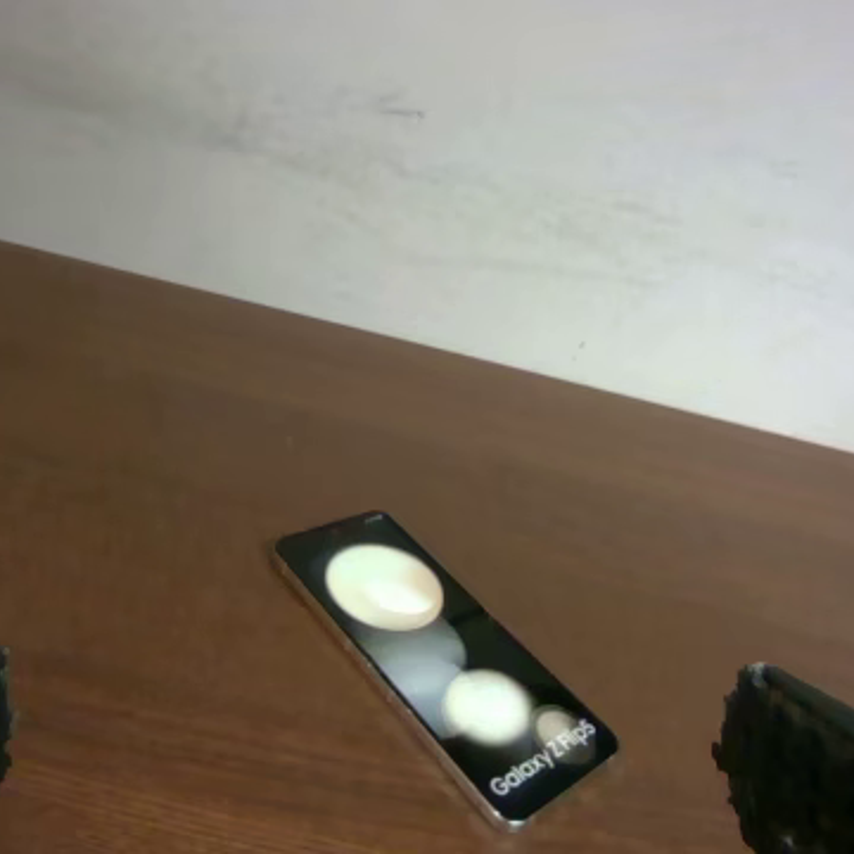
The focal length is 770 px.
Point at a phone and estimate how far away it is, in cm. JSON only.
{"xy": [513, 734], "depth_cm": 30.4}
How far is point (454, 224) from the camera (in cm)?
57.5
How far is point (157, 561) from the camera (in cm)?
34.9
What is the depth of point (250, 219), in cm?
58.7
